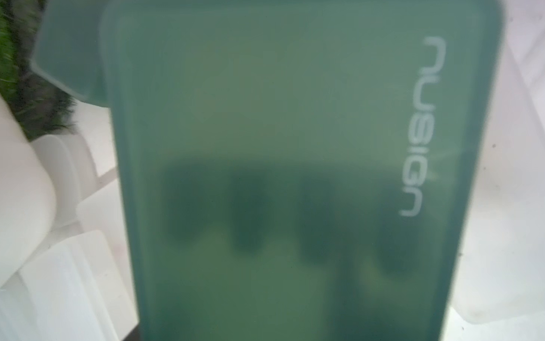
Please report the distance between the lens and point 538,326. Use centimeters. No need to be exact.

About 16 cm.

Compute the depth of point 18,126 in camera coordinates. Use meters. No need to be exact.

Point 18,126 sits about 0.20 m away.

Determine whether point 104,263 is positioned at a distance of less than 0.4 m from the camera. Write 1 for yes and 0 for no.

1

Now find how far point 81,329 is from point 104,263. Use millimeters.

About 51 mm.

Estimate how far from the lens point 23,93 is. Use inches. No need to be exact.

Looks like 9 in.

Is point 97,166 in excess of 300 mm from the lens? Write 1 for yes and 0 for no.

0

